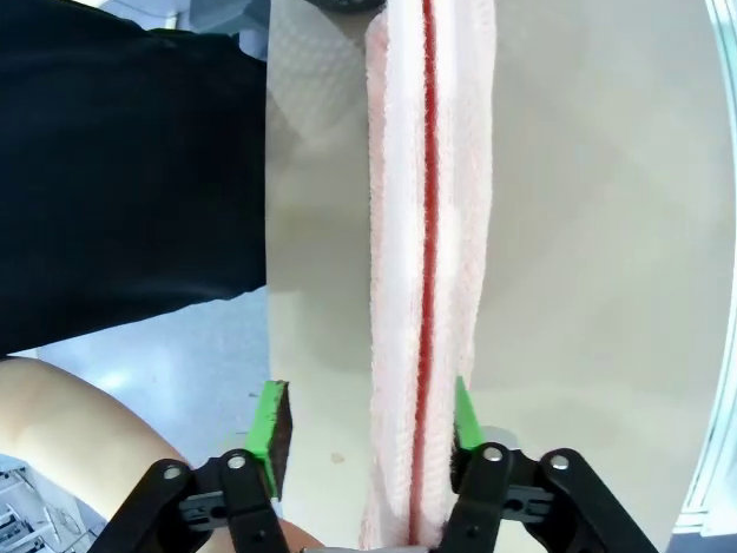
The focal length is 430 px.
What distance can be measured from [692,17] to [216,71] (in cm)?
61.6

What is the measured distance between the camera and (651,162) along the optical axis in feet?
1.28

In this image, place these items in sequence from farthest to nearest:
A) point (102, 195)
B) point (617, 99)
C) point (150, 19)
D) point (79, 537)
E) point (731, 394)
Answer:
point (79, 537) → point (150, 19) → point (731, 394) → point (617, 99) → point (102, 195)

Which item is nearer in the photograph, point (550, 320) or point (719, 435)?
point (550, 320)

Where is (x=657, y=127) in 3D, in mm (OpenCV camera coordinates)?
(323, -168, 383)

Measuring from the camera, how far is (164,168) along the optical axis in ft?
1.41

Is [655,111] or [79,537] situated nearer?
[655,111]

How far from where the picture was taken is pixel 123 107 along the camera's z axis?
367 millimetres

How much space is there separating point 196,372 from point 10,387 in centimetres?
165.6

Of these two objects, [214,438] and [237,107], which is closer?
[237,107]

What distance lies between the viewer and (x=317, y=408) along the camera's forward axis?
1.869 feet

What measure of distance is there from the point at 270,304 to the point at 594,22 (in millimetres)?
556

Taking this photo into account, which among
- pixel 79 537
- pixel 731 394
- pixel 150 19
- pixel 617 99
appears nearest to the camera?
pixel 617 99

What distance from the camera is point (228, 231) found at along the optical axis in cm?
53.8

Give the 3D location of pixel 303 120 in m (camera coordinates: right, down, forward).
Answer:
(-0.085, -0.205, 0.535)

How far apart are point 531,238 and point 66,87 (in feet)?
1.66

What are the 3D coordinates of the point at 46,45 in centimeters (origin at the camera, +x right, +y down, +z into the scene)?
(-30.5, -22.2, 27.9)

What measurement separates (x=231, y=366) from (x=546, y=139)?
1.62 meters

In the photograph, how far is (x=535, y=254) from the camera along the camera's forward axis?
17.73 inches

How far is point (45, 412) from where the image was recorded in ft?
0.89

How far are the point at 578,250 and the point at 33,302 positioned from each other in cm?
56.2

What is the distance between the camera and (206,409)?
1829mm

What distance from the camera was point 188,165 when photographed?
0.46 meters
